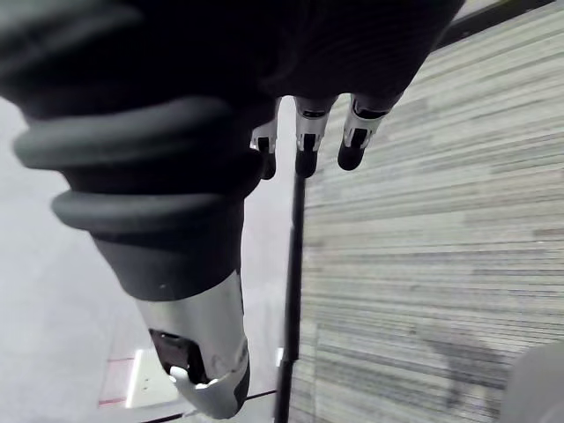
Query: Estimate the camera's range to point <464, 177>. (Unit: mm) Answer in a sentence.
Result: From where the picture was taken, point <464, 177> is about 551 millimeters away.
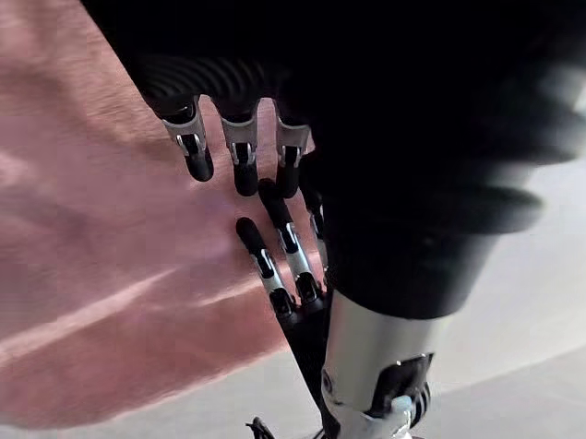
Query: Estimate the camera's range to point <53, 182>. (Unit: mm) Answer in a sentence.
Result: From where the picture was taken, point <53, 182> is about 153 millimeters away.
